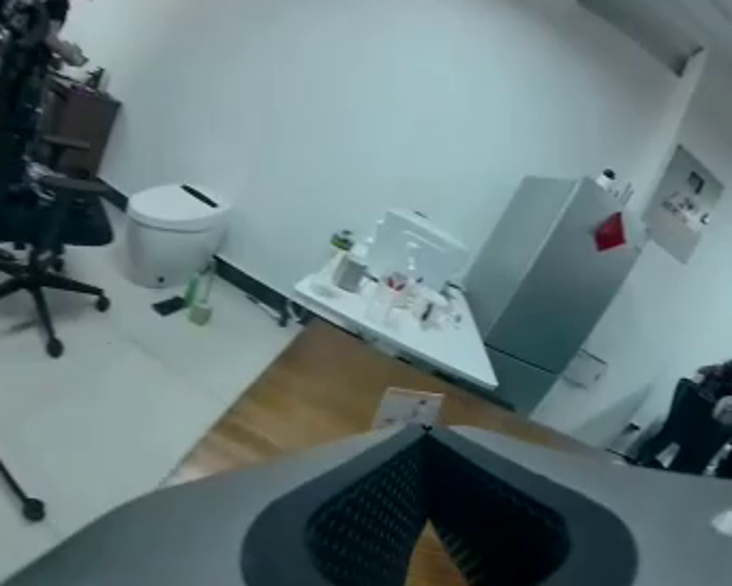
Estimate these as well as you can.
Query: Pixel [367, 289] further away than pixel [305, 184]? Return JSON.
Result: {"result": false}
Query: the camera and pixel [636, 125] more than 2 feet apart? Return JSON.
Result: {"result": true}
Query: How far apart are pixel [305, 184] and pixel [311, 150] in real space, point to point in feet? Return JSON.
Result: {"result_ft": 0.7}
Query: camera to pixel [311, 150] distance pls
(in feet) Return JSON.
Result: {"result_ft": 6.1}
